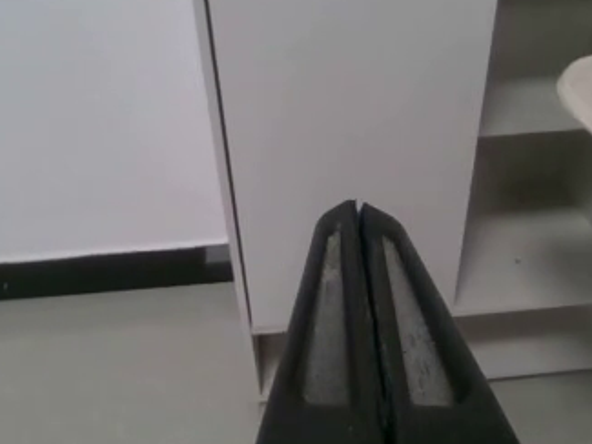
Distance from the spot at pixel (492, 181) to the spot at pixel (84, 59) (cm)? Format: JSON
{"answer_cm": 48.0}
Distance from the spot at pixel (183, 84) to the spot at pixel (312, 82) (cm)? Format: JSON
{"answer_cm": 25.8}
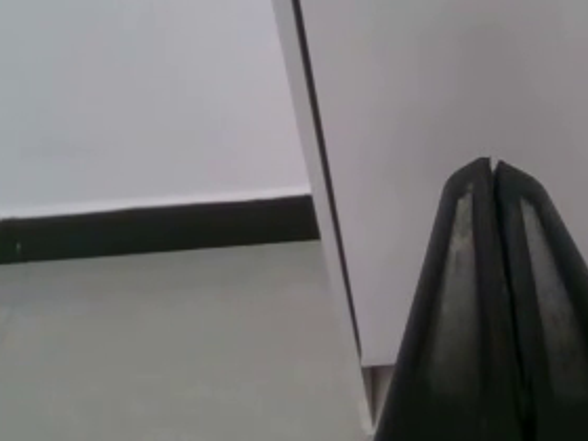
Distance from the spot at pixel (183, 295) to the spot at pixel (271, 368) (cm)? Format: JSON
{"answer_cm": 11.1}
Distance from the spot at pixel (124, 299) to the spot at pixel (166, 91) (cm)? Format: JSON
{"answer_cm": 19.8}
